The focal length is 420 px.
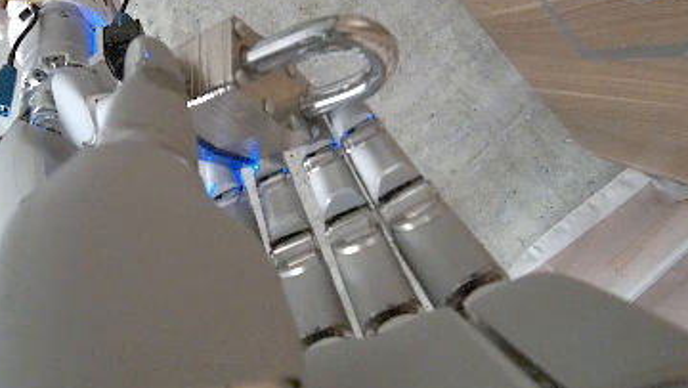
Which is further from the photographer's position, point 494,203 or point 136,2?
point 494,203

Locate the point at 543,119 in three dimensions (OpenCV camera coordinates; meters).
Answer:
(0.370, -0.125, 0.921)

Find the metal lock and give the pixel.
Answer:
(295, 64)

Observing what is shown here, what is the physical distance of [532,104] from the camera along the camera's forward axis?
35.86 inches

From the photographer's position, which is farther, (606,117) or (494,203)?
(494,203)

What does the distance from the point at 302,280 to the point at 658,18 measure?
53.7 centimetres

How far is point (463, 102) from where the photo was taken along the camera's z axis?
2.929 feet

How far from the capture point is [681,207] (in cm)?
74.6

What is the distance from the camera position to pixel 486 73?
34.90 inches

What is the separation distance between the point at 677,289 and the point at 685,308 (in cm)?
3.0

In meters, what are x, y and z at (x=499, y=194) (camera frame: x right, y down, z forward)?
(0.305, 0.006, 0.948)

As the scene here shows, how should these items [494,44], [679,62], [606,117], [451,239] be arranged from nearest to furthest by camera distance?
[451,239]
[679,62]
[606,117]
[494,44]

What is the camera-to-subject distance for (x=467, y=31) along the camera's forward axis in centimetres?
86.4

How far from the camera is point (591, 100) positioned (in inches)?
30.01

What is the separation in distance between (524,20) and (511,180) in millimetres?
316

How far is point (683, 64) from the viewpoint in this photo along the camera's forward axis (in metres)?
0.54

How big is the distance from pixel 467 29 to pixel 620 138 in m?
0.30

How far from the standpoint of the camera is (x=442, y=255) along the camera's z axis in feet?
0.34
